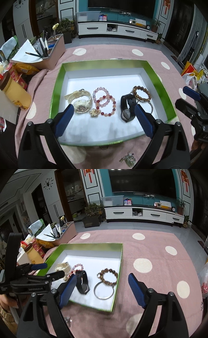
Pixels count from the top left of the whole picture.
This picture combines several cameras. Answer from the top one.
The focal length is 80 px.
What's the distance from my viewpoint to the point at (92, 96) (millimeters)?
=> 222
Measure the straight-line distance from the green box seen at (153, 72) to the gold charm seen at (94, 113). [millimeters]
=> 208
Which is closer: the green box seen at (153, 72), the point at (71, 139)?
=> point at (71, 139)
